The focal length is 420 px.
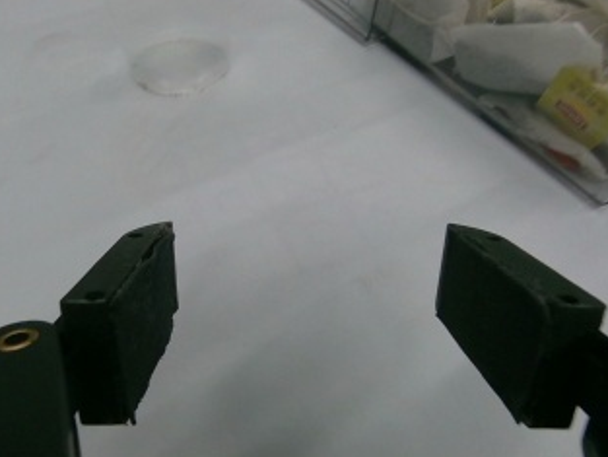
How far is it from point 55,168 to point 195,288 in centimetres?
8.2

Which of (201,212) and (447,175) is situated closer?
(201,212)

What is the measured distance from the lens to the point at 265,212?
0.530 ft

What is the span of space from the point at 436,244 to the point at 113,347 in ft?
0.410

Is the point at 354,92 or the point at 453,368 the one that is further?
the point at 354,92

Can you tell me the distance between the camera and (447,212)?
17.0 centimetres

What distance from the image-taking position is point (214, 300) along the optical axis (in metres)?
0.139

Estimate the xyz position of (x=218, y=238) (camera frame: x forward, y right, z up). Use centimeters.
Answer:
(15.3, -3.2, -0.4)

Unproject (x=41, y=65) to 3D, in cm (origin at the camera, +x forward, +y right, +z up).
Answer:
(19.9, -13.1, 8.2)

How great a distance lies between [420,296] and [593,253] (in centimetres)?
7.1

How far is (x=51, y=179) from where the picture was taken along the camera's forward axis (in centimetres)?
16.0

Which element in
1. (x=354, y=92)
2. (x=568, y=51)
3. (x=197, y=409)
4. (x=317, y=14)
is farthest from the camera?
(x=317, y=14)

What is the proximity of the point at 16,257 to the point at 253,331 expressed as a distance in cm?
8.8

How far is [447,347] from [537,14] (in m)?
0.127

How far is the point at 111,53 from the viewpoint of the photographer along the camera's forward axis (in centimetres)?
20.9

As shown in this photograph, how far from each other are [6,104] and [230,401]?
16.9 centimetres

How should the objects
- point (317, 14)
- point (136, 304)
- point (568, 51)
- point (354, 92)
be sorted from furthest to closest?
point (317, 14)
point (354, 92)
point (568, 51)
point (136, 304)

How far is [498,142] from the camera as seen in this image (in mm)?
195

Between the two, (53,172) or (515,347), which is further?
(53,172)

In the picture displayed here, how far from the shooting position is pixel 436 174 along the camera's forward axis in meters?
0.181

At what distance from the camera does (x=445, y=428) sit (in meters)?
0.124

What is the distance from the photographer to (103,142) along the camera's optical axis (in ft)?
0.570

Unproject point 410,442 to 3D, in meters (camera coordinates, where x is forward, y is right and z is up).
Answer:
(0.121, 0.030, -0.060)
